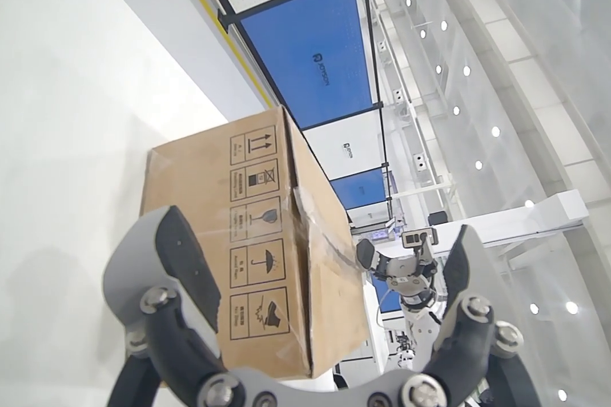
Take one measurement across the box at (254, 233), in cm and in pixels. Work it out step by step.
True span ~ 25.0 cm
Edge pixels: (200, 133), (329, 368)
Span in pixels = sqrt((329 - 200)**2 + (368 - 133)**2) = 268 px
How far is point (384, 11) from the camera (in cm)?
709.5
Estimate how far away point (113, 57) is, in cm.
27.4
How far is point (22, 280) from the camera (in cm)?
16.7
